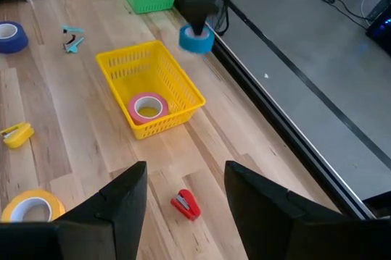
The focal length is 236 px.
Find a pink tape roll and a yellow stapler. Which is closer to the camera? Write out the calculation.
Pink tape roll: at (146, 107), depth ≈ 37.8 cm
Yellow stapler: at (16, 135), depth ≈ 31.6 cm
Depths: 31.6 < 37.8
Closer: yellow stapler
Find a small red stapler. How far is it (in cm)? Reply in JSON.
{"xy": [184, 206], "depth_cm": 29.6}
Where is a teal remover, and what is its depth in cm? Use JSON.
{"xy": [73, 38], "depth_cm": 45.2}
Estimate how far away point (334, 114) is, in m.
1.632
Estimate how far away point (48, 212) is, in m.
0.283
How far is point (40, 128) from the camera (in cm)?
34.6
